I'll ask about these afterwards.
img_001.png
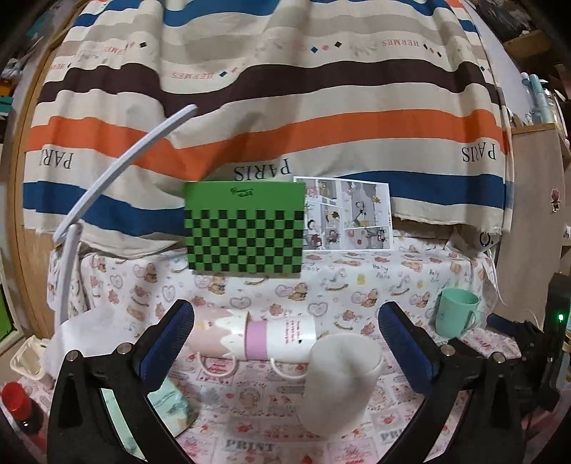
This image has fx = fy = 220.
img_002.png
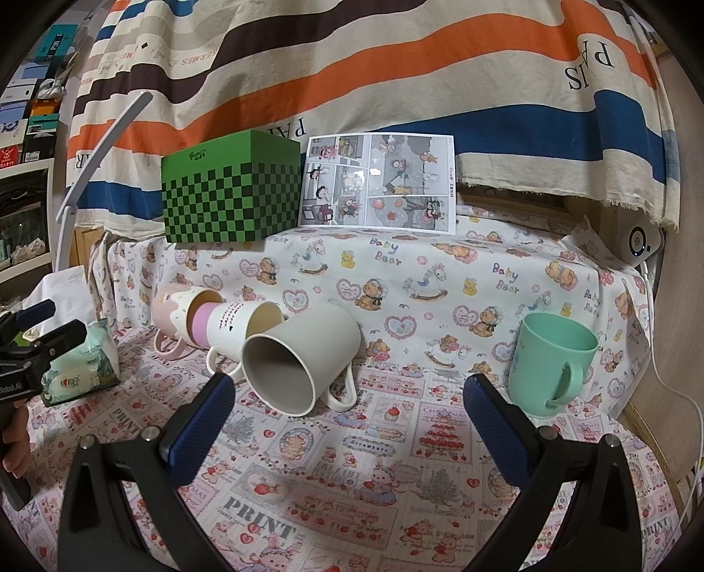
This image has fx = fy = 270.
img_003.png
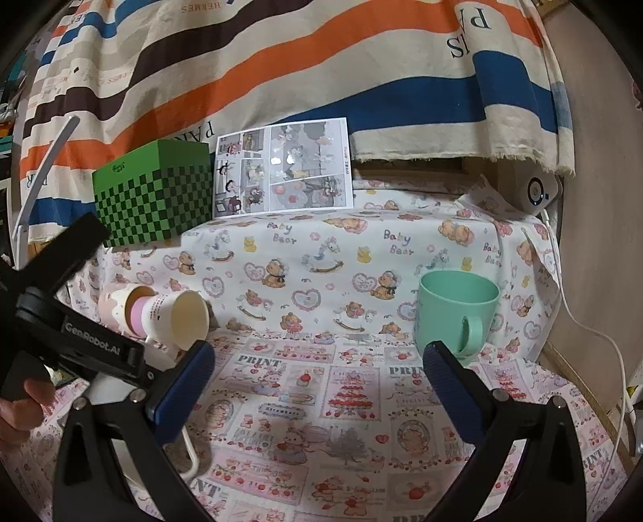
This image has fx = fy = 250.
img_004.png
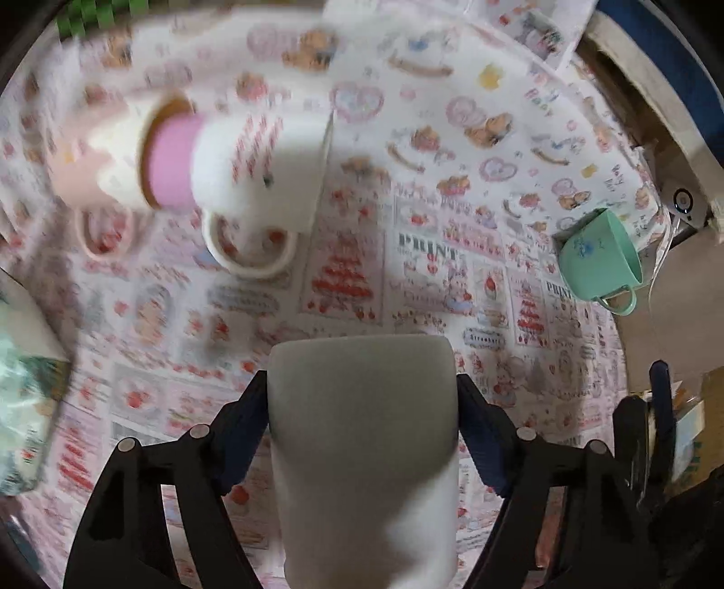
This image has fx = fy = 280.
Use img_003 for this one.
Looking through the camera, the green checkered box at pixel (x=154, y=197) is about twenty-five centimetres away.
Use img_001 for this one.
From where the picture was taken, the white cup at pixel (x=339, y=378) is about sixteen centimetres away.
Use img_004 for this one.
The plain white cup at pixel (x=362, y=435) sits eight centimetres from the camera.
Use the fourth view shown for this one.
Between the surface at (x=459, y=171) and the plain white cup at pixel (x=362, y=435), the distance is twenty-one centimetres.
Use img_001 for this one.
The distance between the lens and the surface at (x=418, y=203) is forty-two centimetres.
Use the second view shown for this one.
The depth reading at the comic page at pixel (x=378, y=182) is thirty-six centimetres.
